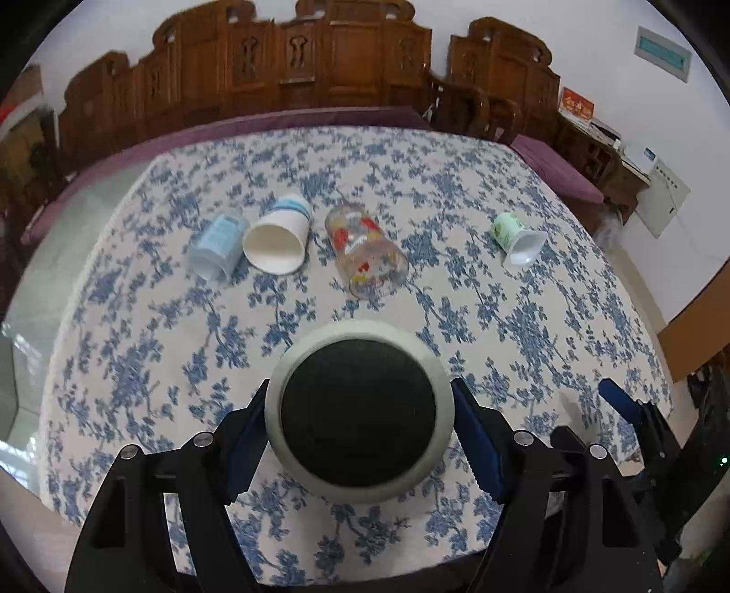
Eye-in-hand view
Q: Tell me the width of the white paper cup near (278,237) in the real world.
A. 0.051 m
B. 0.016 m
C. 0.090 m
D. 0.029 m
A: C
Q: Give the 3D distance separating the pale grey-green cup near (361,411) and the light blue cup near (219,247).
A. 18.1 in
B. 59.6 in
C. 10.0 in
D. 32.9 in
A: C
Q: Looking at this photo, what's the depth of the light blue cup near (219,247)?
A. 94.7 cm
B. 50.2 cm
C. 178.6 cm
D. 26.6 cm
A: D
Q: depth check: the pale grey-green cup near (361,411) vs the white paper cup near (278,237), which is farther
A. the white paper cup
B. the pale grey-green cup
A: A
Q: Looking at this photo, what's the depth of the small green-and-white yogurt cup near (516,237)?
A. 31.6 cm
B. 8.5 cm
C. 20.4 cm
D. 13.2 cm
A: A
